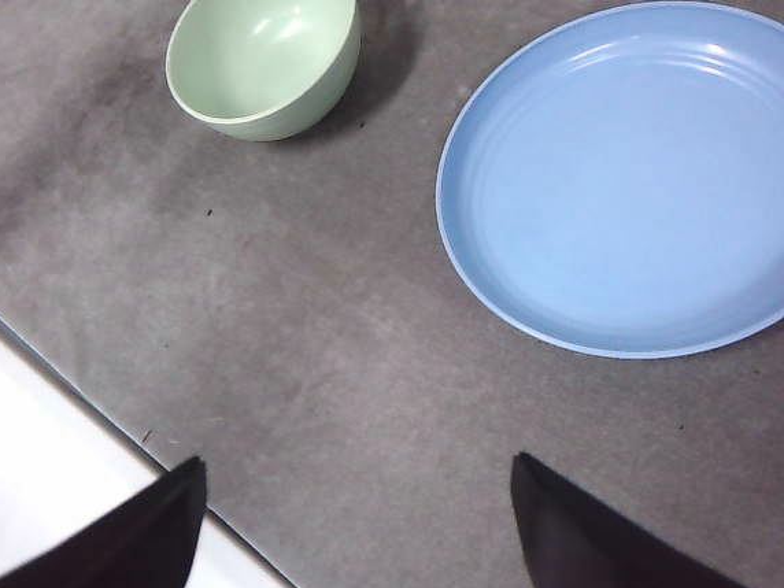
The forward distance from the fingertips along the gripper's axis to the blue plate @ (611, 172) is 24 cm.
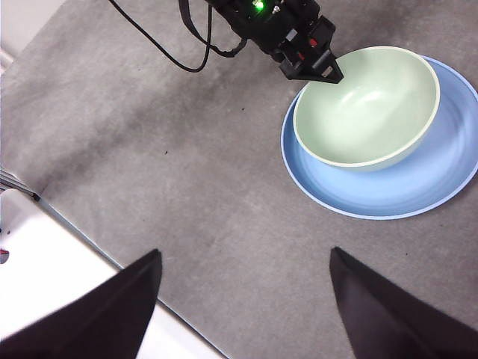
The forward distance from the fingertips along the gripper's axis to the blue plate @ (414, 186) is 21 cm.
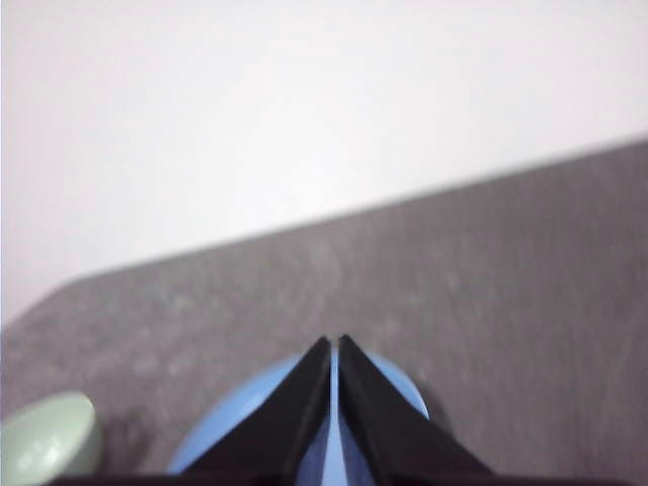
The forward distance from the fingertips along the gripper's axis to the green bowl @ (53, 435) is 24 cm.
